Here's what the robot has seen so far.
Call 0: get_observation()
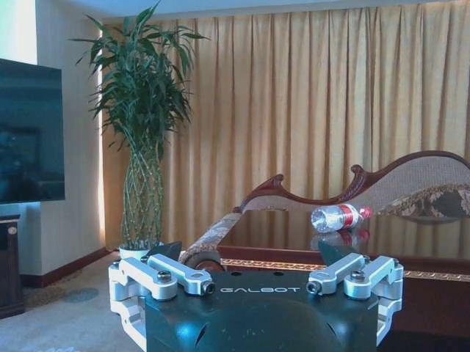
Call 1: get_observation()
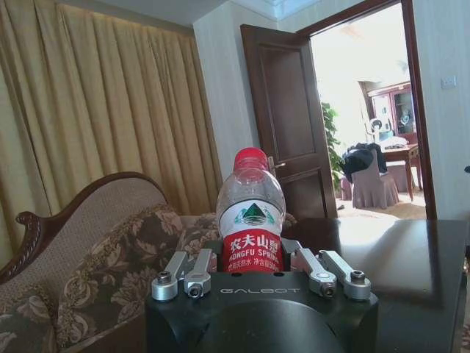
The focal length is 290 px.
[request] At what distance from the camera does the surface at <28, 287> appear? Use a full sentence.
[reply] Seen from the camera, the surface at <28, 287> lies at a depth of 127 cm.
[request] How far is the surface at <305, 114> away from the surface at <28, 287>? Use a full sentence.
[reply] From the surface at <305, 114> to the surface at <28, 287> it is 227 cm.
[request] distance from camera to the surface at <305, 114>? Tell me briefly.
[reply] The depth of the surface at <305, 114> is 257 cm.
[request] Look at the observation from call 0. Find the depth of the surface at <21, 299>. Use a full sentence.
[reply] Seen from the camera, the surface at <21, 299> lies at a depth of 188 cm.
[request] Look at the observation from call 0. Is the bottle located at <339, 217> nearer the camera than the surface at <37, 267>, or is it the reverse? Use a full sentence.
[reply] Of the bottle located at <339, 217> and the surface at <37, 267>, the lower depth value goes to the bottle located at <339, 217>.
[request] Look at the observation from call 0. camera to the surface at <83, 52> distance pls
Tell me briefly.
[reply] The camera depth at the surface at <83, 52> is 262 cm.
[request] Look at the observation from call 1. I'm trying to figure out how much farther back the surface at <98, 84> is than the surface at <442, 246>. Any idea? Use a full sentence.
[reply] The surface at <98, 84> sits deeper in the scene than the surface at <442, 246>, by 162 cm.
